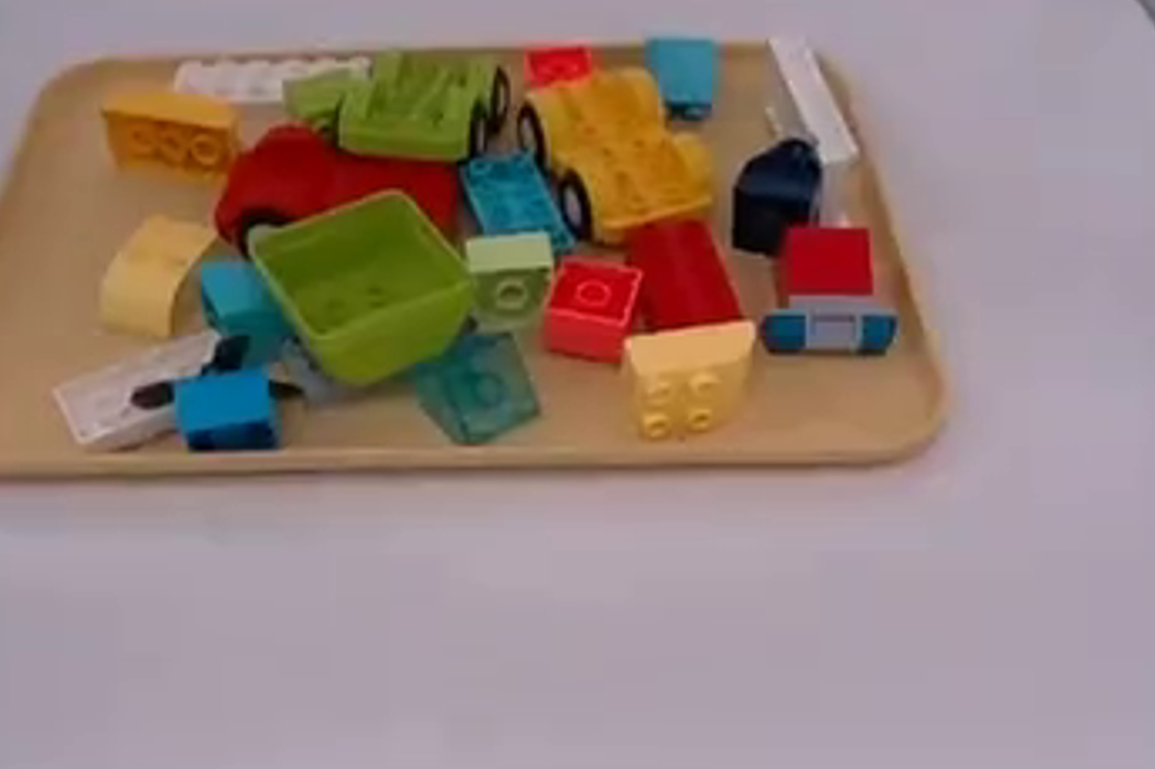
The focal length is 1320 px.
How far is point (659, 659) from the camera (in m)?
0.416
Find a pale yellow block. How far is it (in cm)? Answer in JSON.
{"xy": [149, 273], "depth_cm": 50.8}
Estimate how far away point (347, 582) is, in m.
0.438
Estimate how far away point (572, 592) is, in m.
0.433
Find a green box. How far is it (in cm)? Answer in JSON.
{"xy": [367, 277], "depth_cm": 50.1}
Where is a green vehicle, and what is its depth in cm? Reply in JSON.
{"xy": [434, 109], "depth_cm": 55.9}
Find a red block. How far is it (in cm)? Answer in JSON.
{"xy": [589, 310], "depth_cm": 49.3}
